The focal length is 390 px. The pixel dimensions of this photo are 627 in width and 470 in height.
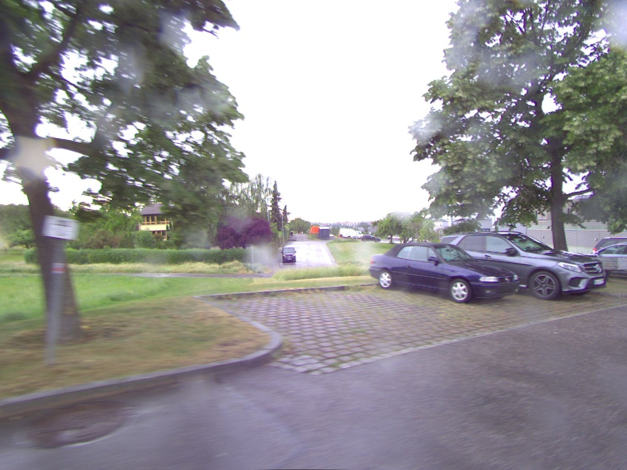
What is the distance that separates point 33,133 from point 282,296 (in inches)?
240

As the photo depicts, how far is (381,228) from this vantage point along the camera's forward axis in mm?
67348

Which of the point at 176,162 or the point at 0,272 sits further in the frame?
the point at 0,272

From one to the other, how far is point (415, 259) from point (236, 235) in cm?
3805

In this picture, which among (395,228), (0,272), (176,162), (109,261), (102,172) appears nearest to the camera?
(102,172)

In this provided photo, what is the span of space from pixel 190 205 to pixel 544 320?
6.73m

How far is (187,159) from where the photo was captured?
7.03m

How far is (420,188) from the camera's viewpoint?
14219 millimetres

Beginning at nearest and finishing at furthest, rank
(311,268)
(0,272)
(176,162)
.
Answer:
(176,162)
(311,268)
(0,272)

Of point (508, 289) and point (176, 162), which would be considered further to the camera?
point (508, 289)

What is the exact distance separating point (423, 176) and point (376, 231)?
179 ft

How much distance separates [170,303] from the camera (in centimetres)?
782

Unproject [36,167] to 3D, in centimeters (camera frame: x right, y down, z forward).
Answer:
(-363, -85, 497)

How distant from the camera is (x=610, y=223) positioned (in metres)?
19.8

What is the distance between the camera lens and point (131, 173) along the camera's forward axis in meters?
5.33

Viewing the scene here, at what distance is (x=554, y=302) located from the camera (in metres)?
9.36

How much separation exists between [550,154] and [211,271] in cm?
3203

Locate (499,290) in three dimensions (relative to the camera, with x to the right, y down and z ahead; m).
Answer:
(4.41, 1.25, 9.25)

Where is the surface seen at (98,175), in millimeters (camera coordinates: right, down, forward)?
(-2680, -709, 4744)

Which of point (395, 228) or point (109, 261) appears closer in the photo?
point (109, 261)

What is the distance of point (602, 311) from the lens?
822 cm

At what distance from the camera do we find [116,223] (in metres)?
50.8

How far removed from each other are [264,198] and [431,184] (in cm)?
4354
